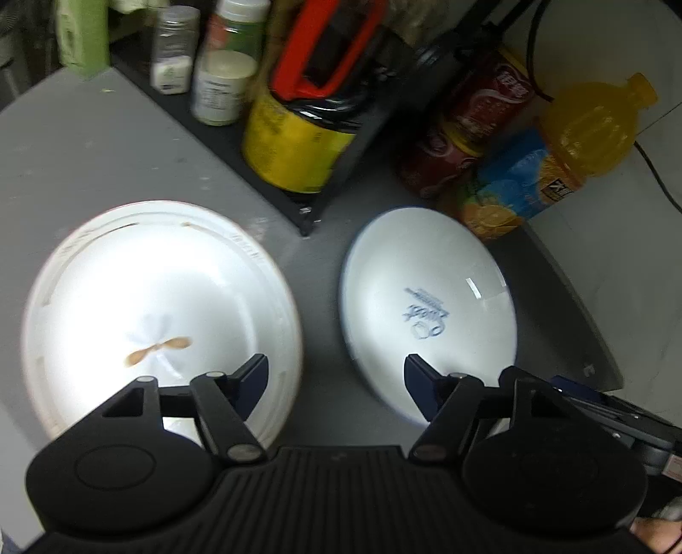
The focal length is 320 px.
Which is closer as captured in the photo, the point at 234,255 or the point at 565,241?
the point at 234,255

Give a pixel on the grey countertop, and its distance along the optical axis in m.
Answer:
(107,141), 0.228 m

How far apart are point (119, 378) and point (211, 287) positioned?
0.100m

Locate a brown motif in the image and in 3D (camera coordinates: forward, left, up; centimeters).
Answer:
(174, 343), at (20.4, 11.8, -4.4)

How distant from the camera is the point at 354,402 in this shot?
249 millimetres

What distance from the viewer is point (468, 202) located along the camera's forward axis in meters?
0.301

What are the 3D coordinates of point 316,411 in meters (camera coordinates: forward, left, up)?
(0.235, 0.018, -0.102)

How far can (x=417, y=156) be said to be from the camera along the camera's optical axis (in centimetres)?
31.7

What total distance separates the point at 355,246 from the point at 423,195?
0.504ft

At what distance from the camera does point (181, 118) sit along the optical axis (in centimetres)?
25.8

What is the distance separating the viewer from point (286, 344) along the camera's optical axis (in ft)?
0.692

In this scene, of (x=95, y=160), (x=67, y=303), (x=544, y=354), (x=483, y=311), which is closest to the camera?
(x=67, y=303)

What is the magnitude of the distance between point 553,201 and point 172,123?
1.260 ft

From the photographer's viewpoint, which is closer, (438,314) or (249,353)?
(249,353)

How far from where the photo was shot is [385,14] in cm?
13.1

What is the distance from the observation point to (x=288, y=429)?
22.2 centimetres

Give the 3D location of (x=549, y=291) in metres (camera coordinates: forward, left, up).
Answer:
(0.388, -0.305, -0.013)

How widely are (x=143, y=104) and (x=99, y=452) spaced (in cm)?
35.0

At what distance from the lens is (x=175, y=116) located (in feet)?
0.856
